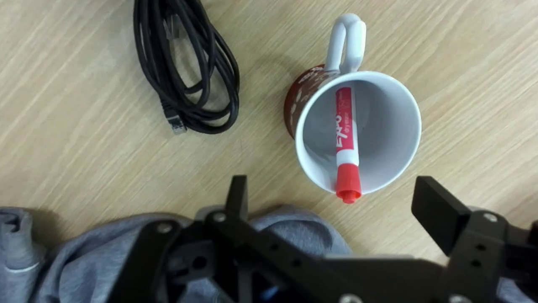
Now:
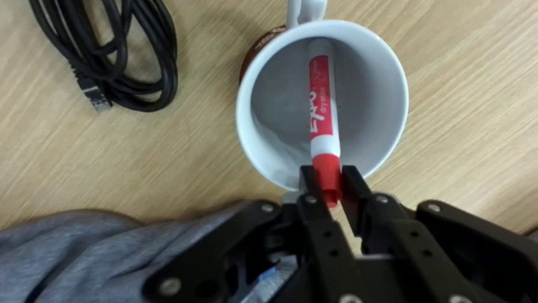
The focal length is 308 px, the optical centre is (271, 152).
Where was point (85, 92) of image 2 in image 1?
[169, 120]
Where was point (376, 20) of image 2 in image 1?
[392, 60]
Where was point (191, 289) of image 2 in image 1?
on the gripper
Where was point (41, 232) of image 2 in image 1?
[123, 231]
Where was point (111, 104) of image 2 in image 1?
[185, 128]
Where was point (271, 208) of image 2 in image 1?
on the gripper
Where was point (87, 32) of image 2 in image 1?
[178, 76]
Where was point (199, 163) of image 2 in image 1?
[248, 174]
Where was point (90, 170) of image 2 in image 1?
[162, 180]
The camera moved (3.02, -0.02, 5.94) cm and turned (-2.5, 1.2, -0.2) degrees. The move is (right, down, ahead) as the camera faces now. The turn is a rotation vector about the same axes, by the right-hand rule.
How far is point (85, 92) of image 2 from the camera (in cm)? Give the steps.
Match in image 1: (169, 120)
Lens distortion: small
Without the rotation = (169, 120) rotated by (2.5, -1.2, 0.2) degrees = (161, 106)
Disparity in x = 161 - 85 = 76 px
Pixels from centre = 161 - 271 = -110 px
Depth = (focal length * move right - pixels from centre * move ahead) / disparity = (308 * 3.02 - (-110) * 5.94) / 76 = (930.16 - (-653.4)) / 76 = 1583.56 / 76 = 20.8 cm
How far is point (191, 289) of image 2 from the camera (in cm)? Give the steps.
Match in image 1: it moves with the camera, so can't triangulate
Estimated depth: about 8.2 cm
